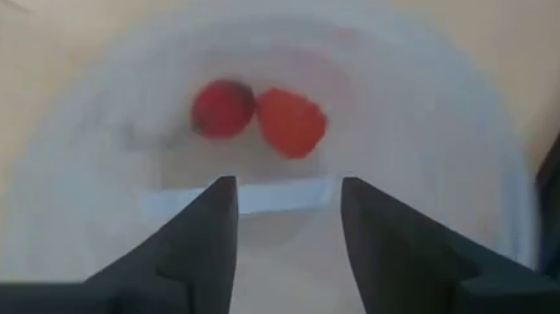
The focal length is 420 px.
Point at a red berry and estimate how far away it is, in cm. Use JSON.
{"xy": [222, 110], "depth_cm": 15.4}
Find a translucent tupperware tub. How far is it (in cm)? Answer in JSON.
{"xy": [116, 164], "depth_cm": 15.4}
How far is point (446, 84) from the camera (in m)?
0.167
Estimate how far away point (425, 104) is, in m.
0.167
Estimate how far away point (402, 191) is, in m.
0.171
